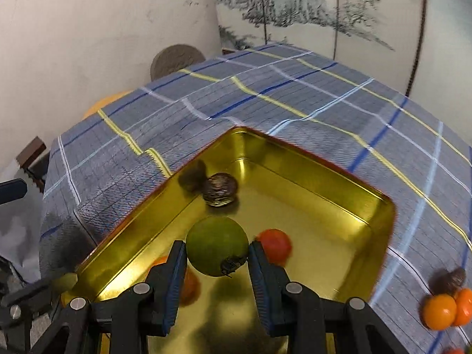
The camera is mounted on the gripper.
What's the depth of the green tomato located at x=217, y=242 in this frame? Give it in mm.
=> roughly 111 mm
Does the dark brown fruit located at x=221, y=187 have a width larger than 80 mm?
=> nope
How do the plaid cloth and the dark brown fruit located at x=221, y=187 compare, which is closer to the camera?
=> the dark brown fruit
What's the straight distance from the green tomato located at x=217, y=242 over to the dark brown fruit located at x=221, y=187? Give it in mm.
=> roughly 95 mm
